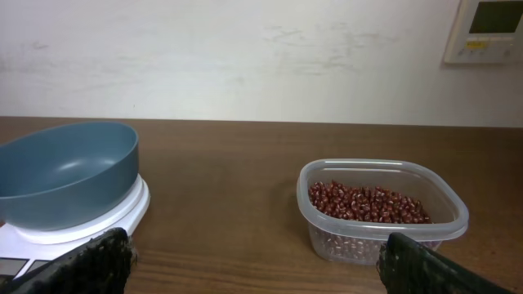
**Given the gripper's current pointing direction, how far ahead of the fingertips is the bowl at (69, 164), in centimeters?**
25.4

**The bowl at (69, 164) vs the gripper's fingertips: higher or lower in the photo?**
higher

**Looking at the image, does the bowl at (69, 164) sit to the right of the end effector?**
no

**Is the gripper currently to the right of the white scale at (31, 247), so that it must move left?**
yes

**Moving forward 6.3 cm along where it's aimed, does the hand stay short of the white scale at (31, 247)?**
yes

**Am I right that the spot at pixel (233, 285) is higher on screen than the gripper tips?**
no

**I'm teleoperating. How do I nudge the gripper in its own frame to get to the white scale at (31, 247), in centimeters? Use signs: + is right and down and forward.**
-24.7, 14.7, 13.9

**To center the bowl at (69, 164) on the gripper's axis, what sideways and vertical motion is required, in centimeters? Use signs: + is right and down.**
-26.9, 10.6

